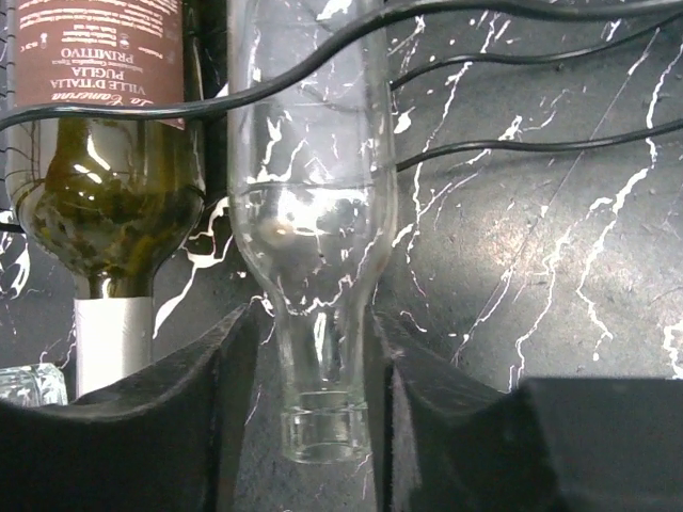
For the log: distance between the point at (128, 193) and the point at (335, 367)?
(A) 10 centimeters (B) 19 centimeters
A
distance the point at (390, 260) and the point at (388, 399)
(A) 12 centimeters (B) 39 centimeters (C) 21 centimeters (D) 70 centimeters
A
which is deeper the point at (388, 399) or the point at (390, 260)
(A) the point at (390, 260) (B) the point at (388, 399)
A
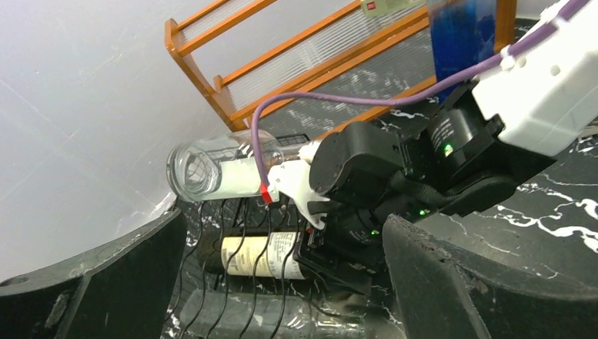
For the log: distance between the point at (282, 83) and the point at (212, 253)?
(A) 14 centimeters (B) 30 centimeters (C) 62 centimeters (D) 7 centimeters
B
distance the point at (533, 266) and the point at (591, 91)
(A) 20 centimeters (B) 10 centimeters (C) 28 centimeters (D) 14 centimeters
C
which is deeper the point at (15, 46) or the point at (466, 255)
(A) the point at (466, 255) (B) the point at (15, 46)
B
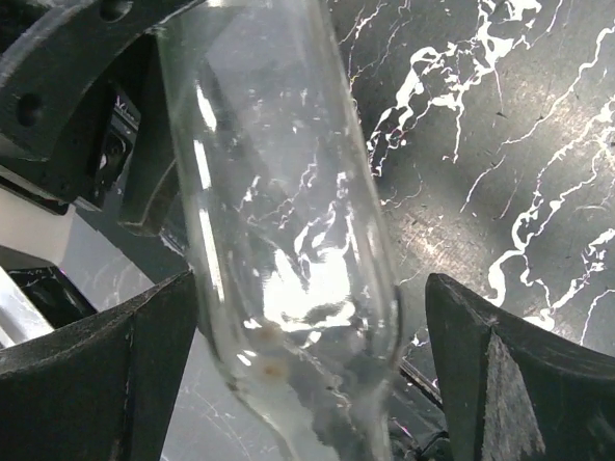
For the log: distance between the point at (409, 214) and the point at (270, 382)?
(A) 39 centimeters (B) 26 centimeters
B
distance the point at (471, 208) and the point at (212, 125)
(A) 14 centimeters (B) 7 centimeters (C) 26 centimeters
C
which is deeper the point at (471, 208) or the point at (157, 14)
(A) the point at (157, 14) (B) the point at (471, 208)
B
